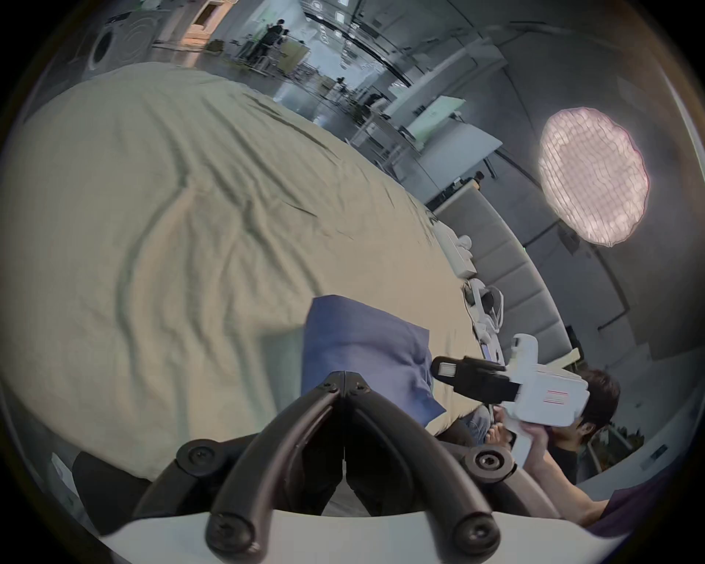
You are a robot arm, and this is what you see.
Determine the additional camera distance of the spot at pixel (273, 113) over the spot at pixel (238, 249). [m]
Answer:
0.312 metres.
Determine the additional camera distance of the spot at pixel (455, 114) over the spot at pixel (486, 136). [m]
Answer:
0.793 metres.
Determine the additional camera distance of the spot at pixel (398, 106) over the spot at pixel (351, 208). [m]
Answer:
3.715 metres.
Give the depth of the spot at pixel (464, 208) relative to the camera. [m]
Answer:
1.146 metres.
